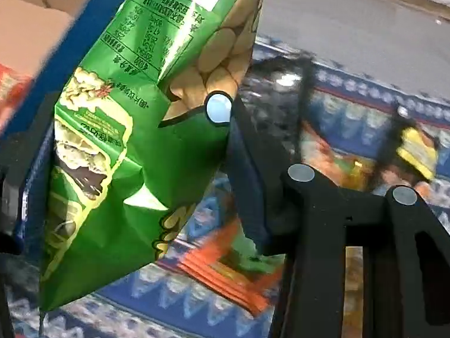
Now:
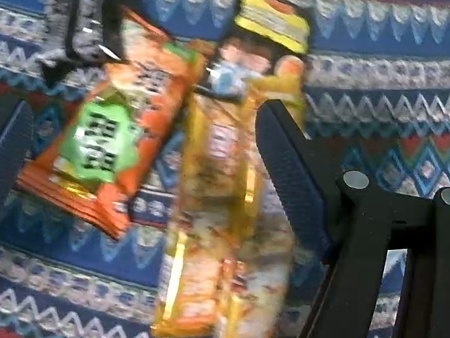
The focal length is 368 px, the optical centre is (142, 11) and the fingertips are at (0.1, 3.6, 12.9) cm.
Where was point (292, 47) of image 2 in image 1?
[426, 175]
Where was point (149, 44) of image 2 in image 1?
[324, 157]
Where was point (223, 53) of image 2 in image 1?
[384, 177]
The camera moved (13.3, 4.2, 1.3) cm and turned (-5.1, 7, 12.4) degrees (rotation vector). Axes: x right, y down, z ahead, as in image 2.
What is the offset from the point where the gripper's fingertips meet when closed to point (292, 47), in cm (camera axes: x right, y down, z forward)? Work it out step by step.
In image 1: (426, 175)
Lens distortion: too large to triangulate
Depth ≈ 25.3 cm
Right of the camera ≈ 11.0 cm
Down from the camera ≈ 2.7 cm
From the fingertips = (right, down, depth) − fingertips = (11.0, 2.7, 25.3) − (0.1, 3.6, 12.9) = (10.9, -0.9, 12.4) cm
Would closing now pinch that exact spot? no
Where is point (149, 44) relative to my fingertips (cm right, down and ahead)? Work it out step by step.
In image 1: (324, 157)
Lens distortion: too large to triangulate
Depth ≈ 27.5 cm
Right of the camera = (x − centre x) × depth / focal length = (149 − 142) × 27.5 / 368 = 0.5 cm
Down from the camera = (y − centre y) × depth / focal length = (44 − 11) × 27.5 / 368 = 2.5 cm
From the fingertips = (right, down, depth) − fingertips = (0.5, 2.5, 27.5) − (0.1, 3.6, 12.9) = (0.4, -1.1, 14.6) cm
Would closing now pinch that exact spot? no
